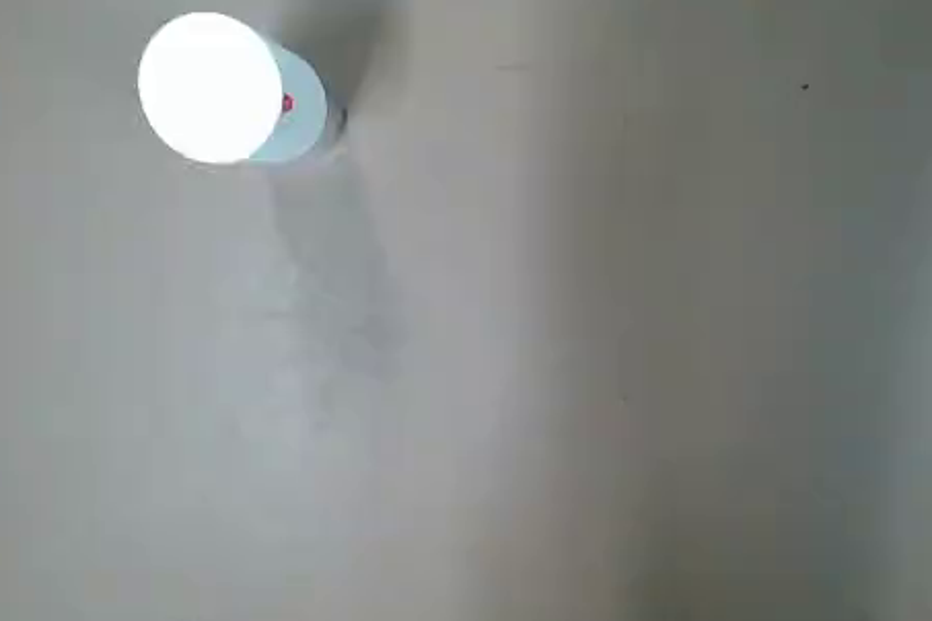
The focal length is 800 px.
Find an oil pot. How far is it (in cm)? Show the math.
Position in the image: (214, 89)
Edge pixels: (199, 161), (269, 40)
Apparent span = sqrt((269 - 199)^2 + (161 - 40)^2) = 140 px
Real span: about 5.8 cm
Distance from the camera = focal length * real span / apparent span = 800 * 5.8 / 140 = 33.1 cm
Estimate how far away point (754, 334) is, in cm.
54.4
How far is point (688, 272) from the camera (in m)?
0.53
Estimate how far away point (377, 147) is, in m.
0.50
